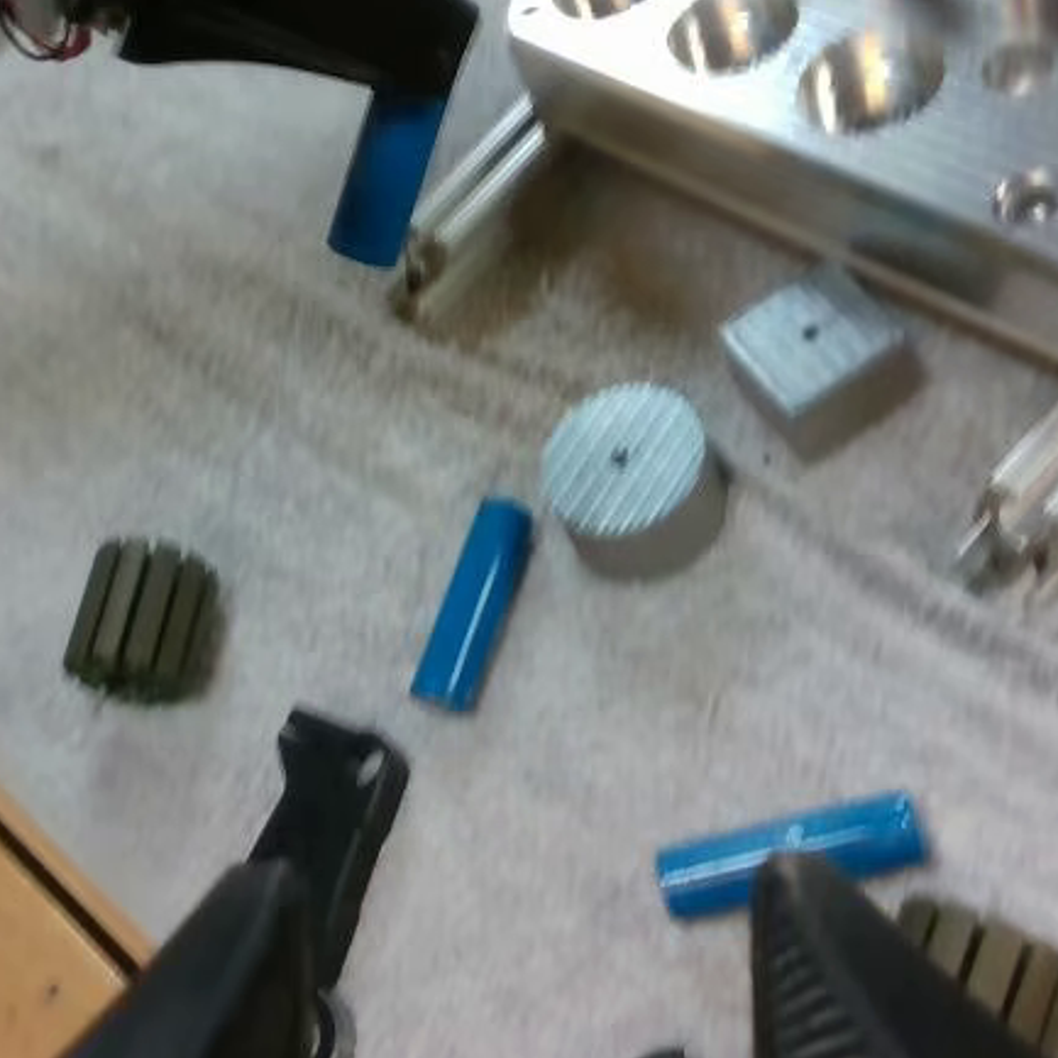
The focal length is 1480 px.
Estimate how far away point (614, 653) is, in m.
0.429
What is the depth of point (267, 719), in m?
0.461
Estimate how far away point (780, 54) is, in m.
0.443
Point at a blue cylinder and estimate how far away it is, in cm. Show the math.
Pixel: (871, 834)
Endpoints: (659, 886), (916, 825)
Apparent size = sqrt((916 - 659)^2 + (886 - 825)^2) = 264 px
Real size ≈ 6.4 cm
Depth = focal length * real size / apparent size = 1480 * 6.4 / 264 = 35.9 cm
